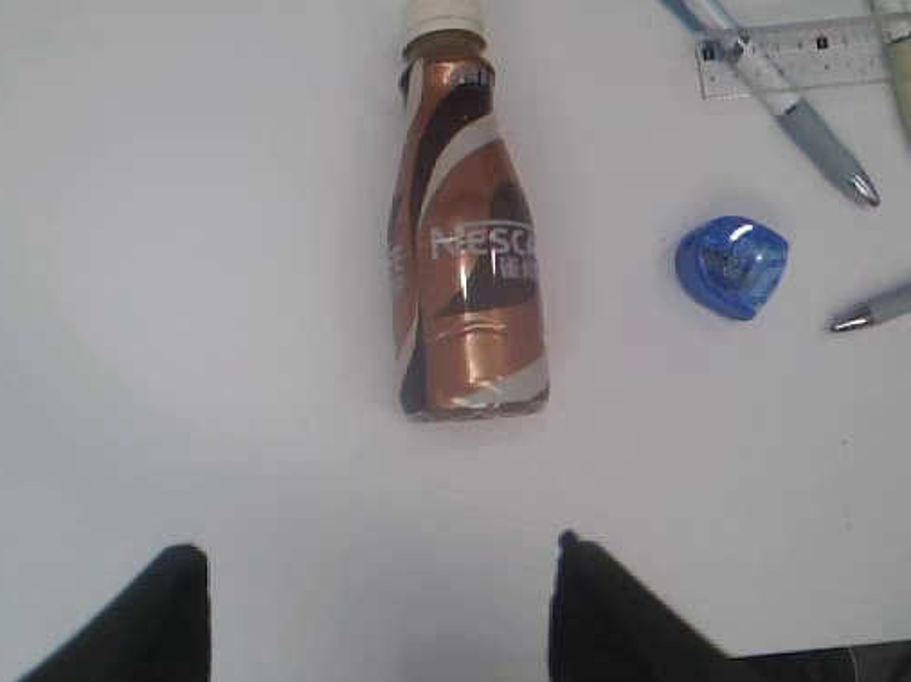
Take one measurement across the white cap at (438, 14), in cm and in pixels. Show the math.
Actual span ≈ 3.0 cm
Edge pixels: (403, 18), (482, 11)
Apparent span = sqrt((482 - 403)^2 + (18 - 11)^2) = 79 px
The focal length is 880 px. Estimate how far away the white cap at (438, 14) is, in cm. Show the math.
Distance = focal length * actual span / apparent span = 880 * 3.0 / 79 = 33.4 cm
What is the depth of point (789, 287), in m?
0.380
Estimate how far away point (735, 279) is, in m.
0.361
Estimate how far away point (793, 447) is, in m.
0.375
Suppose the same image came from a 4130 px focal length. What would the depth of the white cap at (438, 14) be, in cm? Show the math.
Distance = focal length * actual span / apparent span = 4130 * 3.0 / 79 = 156.8 cm
